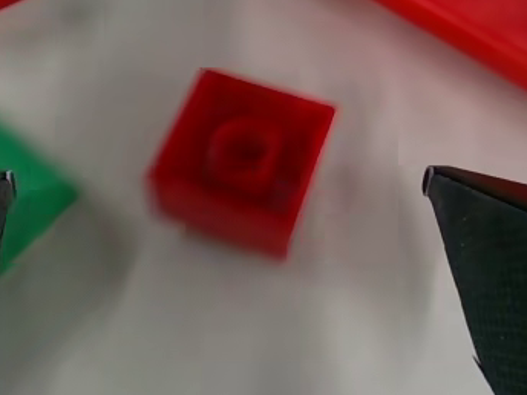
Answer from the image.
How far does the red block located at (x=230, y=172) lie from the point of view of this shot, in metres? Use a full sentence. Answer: Looking through the camera, the red block located at (x=230, y=172) is about 0.119 metres away.
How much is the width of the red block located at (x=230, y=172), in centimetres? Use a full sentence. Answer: The red block located at (x=230, y=172) is approximately 3.0 centimetres in width.
